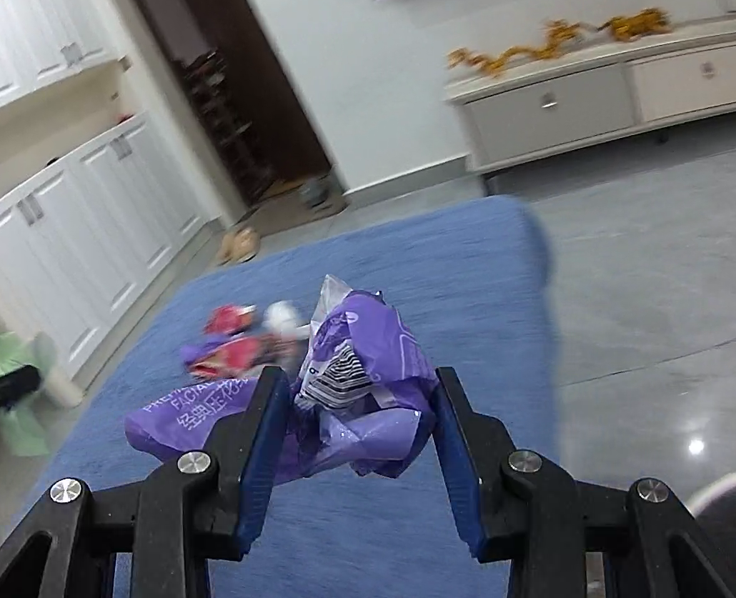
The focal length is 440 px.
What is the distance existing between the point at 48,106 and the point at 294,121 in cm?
155.5

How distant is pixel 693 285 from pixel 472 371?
82.8 cm

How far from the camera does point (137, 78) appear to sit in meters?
2.09

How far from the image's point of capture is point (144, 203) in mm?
2161

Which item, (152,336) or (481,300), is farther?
(152,336)

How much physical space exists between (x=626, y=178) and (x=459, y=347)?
126.5cm

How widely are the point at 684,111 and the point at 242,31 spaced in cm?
243.0

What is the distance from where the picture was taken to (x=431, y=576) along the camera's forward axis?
21.4cm

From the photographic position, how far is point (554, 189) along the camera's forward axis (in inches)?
54.35

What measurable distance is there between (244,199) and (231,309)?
244.5 centimetres

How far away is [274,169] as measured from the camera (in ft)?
9.86

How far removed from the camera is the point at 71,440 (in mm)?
502

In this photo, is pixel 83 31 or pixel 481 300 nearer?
pixel 481 300

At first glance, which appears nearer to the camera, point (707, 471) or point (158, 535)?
point (158, 535)

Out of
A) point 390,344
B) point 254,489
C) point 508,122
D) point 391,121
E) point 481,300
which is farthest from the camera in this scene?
point 391,121

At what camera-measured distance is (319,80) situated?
5.341ft

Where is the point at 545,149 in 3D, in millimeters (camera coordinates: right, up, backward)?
(604, 496, -1337)

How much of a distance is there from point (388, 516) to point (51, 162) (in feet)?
7.82

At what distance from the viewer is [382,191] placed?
6.217 feet

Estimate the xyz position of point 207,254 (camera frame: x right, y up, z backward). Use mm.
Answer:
(-913, 244, -2375)

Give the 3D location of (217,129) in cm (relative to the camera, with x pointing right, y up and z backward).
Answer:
(-102.3, 114.0, -269.9)

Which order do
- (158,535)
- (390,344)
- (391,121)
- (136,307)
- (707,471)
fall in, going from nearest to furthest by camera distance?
(158,535), (390,344), (707,471), (391,121), (136,307)

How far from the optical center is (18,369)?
0.22 m
